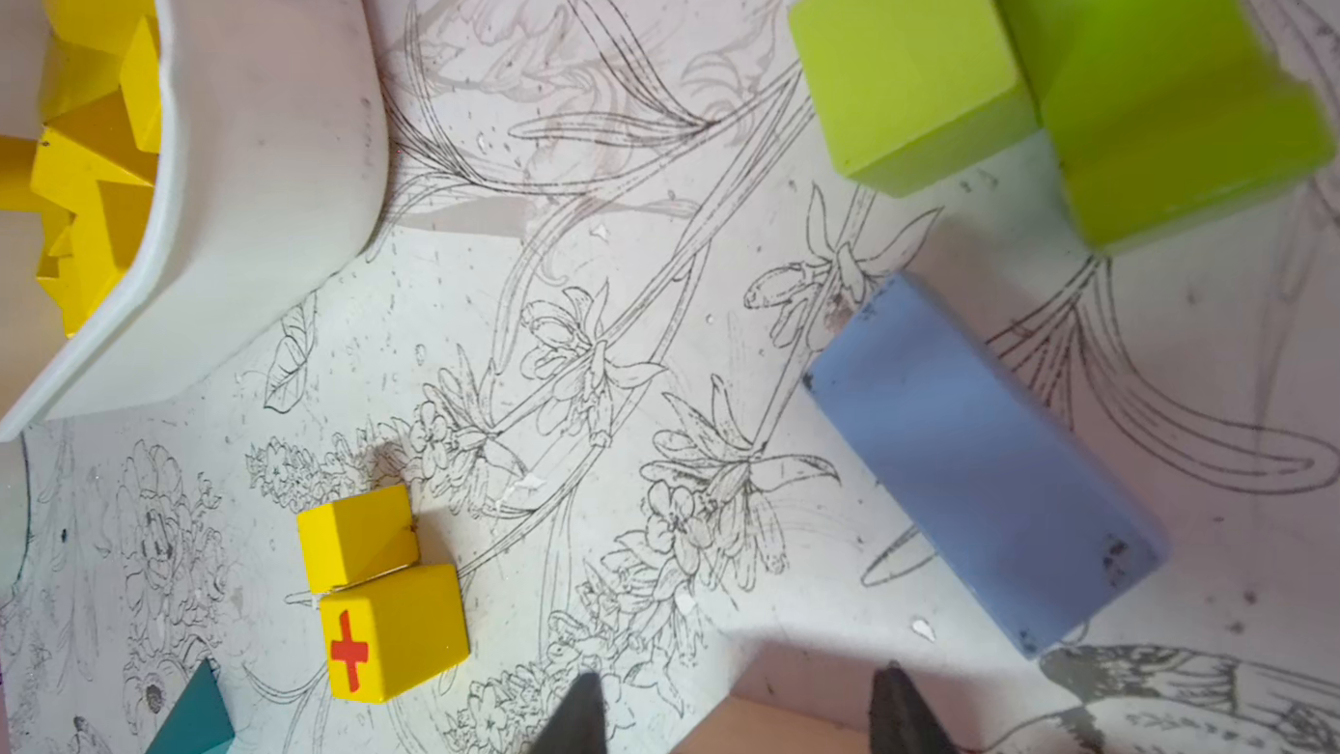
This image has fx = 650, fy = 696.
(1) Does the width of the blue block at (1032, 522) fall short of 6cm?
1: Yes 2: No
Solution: 1
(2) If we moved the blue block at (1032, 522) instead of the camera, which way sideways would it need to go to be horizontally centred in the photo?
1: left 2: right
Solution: 1
